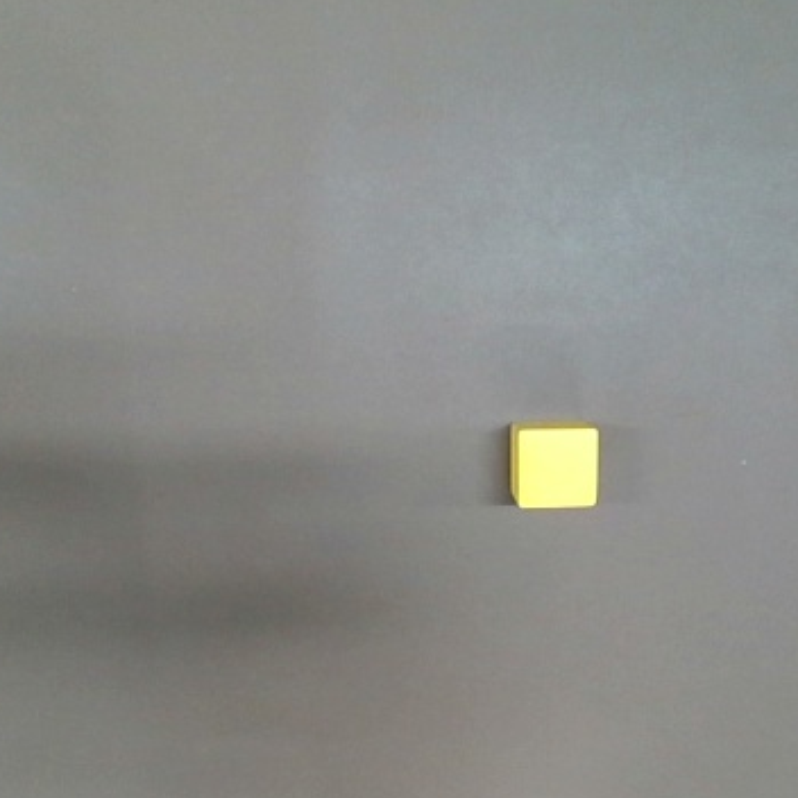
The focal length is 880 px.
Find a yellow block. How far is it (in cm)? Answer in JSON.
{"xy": [554, 454], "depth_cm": 54.4}
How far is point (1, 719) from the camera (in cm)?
64.6
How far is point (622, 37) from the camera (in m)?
0.527
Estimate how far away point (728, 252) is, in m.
0.554
